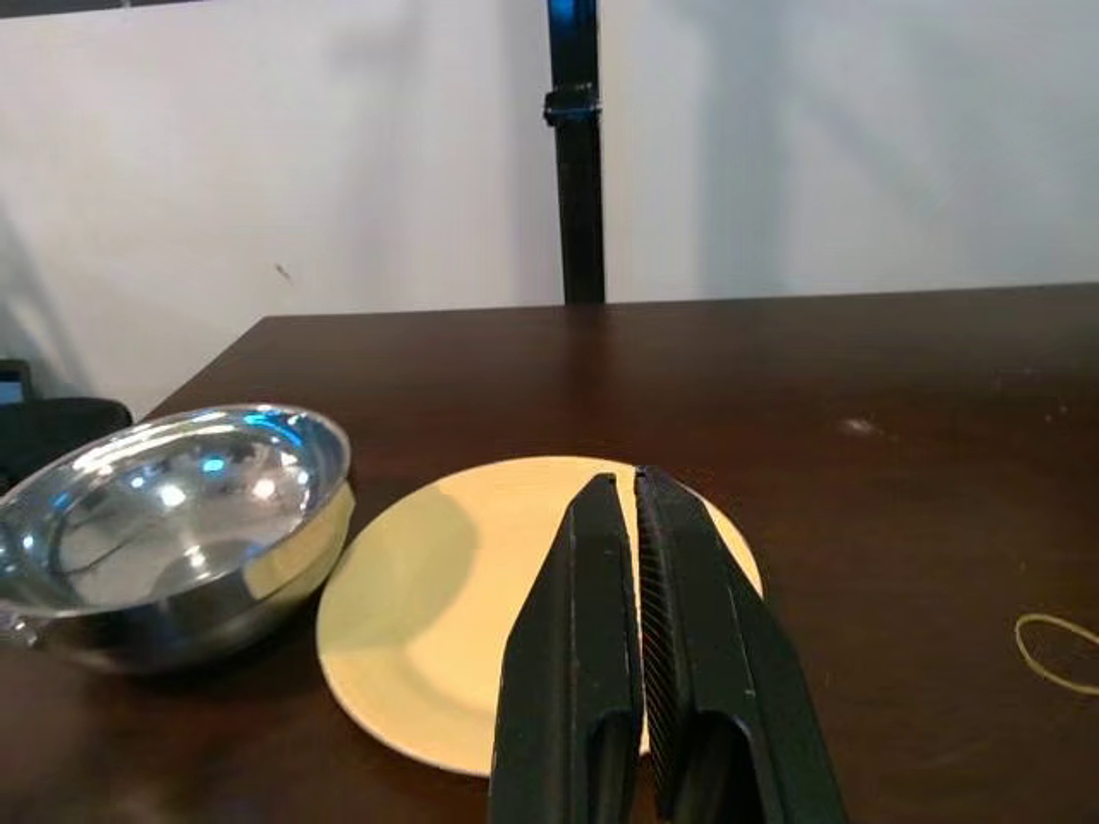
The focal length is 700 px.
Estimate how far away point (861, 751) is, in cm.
25.5
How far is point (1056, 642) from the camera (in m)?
0.29
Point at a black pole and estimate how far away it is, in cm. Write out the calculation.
Pixel: (577, 155)
Opposite edges: (556, 153), (599, 152)
Size in pixels = sqrt((599 - 556)^2 + (153 - 152)^2) = 43 px
True size: about 4.7 cm
Depth = focal length * true size / size in pixels = 700 * 4.7 / 43 = 76.5 cm
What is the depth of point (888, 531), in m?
0.36
